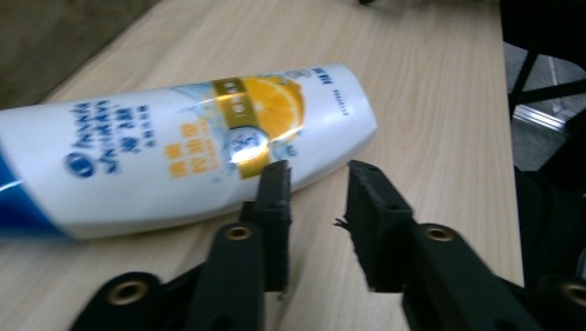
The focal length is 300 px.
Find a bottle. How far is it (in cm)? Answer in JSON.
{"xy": [133, 162], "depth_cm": 10.8}
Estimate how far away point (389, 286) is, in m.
0.079
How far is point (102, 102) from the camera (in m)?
0.116
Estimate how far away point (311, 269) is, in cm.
13.2
